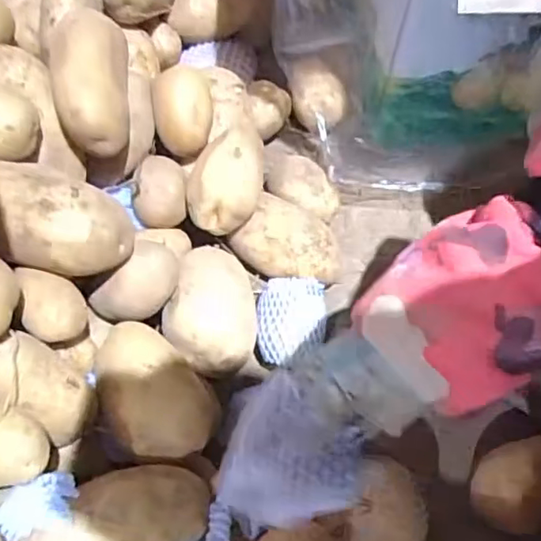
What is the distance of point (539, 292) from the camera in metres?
0.34

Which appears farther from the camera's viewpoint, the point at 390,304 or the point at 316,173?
the point at 316,173

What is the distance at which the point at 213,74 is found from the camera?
2.151 feet

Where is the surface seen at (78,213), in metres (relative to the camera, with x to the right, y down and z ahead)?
(-0.147, -0.043, 0.448)

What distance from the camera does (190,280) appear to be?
54.9 centimetres

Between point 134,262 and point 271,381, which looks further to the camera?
point 134,262

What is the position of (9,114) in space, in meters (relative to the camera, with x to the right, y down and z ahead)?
(-0.212, -0.127, 0.479)

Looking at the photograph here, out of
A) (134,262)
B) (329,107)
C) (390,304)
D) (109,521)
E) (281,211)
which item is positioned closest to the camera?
(390,304)

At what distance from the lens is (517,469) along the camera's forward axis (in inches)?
19.76

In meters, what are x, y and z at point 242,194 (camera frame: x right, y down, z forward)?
(-0.027, -0.074, 0.575)

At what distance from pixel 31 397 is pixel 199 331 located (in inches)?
6.40

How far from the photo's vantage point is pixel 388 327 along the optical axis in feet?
1.15

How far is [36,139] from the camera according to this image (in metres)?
0.51

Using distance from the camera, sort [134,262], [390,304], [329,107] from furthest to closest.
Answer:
[329,107] > [134,262] > [390,304]

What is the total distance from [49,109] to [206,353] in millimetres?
264

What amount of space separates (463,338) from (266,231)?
0.986 ft

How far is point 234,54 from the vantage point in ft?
2.42

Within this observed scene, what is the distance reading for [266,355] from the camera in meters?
0.57

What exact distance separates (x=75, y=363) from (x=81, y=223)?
132 mm

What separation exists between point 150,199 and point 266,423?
11.74 inches

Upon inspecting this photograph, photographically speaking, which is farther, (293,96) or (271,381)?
(293,96)

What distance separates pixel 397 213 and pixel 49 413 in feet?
1.50

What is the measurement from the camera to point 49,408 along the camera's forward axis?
1.453 ft
